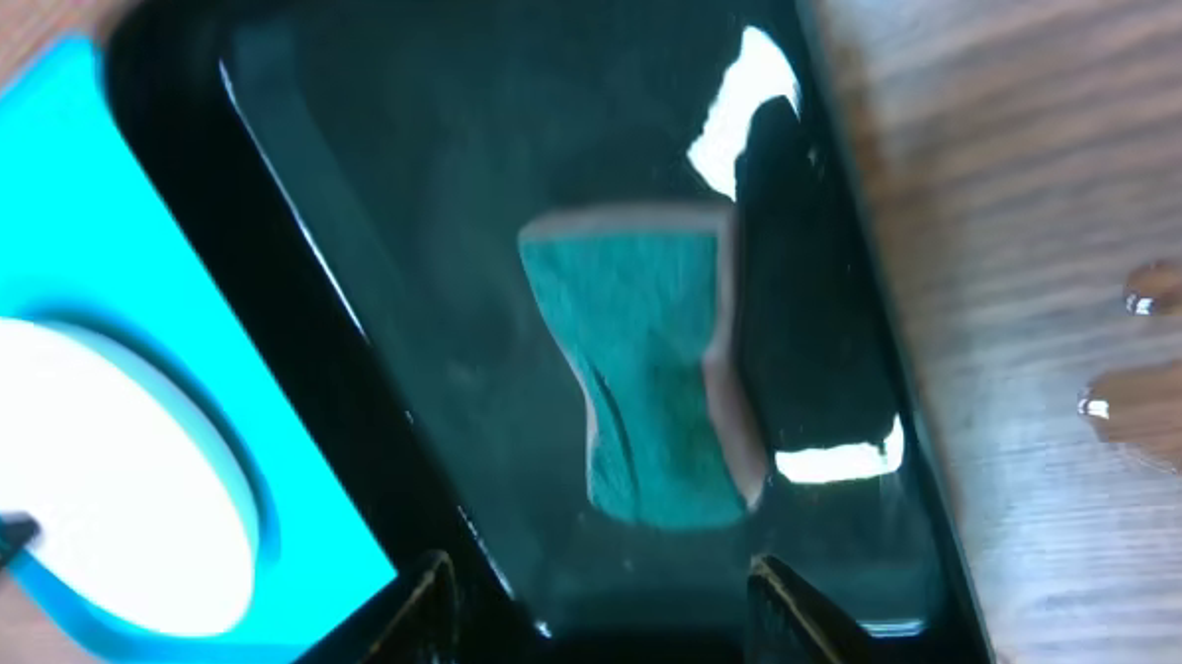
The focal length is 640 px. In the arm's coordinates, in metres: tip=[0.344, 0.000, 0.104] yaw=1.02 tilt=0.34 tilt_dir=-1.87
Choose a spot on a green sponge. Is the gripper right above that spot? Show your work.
Green sponge: pixel (623, 279)
Where the gripper would land: (710, 323)
Offset right in the picture ≈ -0.025 m
Offset up in the picture ≈ 0.010 m
Picture right, in the arm's axes = (cos(yaw), sin(yaw)) = (cos(1.02), sin(1.02)) = (0.523, 0.852)
Picture up, in the arm's axes = (-sin(yaw), cos(yaw)) = (-0.852, 0.523)
Move = offset right × picture right + offset up × picture up = -0.025 × (0.523, 0.852) + 0.010 × (-0.852, 0.523) = (-0.022, -0.016) m
Target = tip + move = (0.344, 0.000) + (-0.022, -0.016) = (0.322, -0.016) m
Length of the move = √((-0.022)² + (-0.016)²) = 0.027 m
Lined up (within 0.02 m)? 0.027 ≥ 0.02, so no
